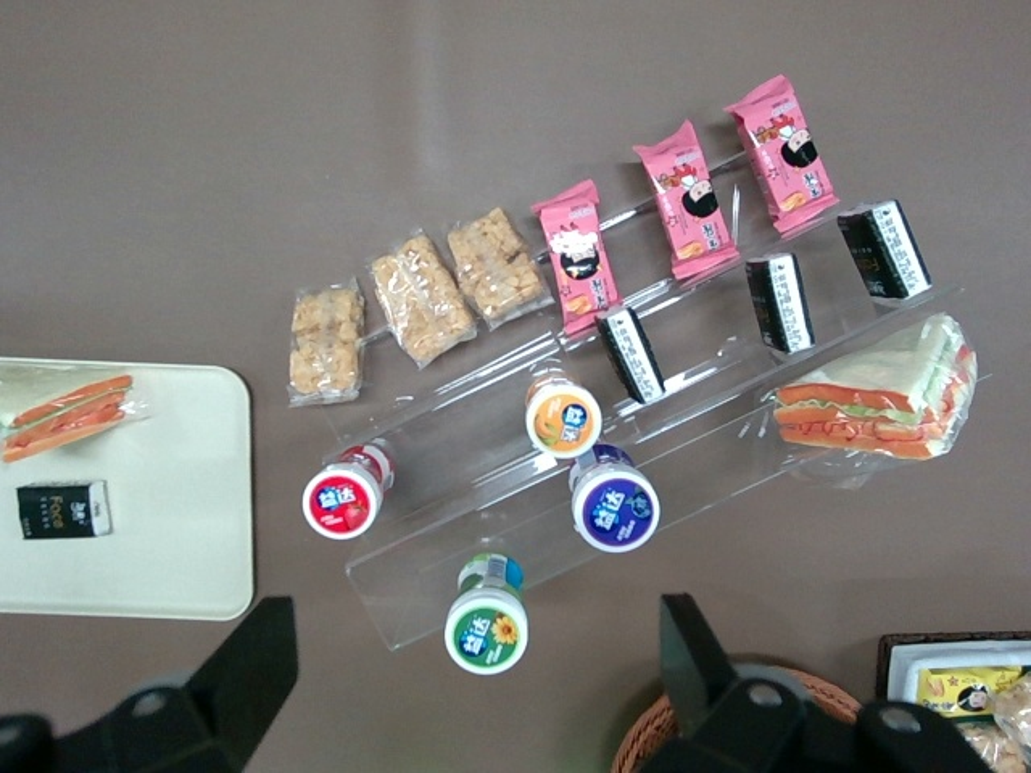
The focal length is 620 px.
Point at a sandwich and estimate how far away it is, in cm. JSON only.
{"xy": [893, 398], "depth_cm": 37.2}
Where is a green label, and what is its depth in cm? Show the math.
Position in the image: (488, 635)
Endpoints: (457, 626), (514, 649)
Size in the image = √((514 − 457)² + (649 − 626)²) = 61 px
Physical size ≈ 4.0 cm
Distance = focal length × physical size / size in the image = 620 × 4.0 / 61 = 40.7 cm
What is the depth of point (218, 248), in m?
0.596
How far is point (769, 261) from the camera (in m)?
0.462
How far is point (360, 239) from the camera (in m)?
0.596
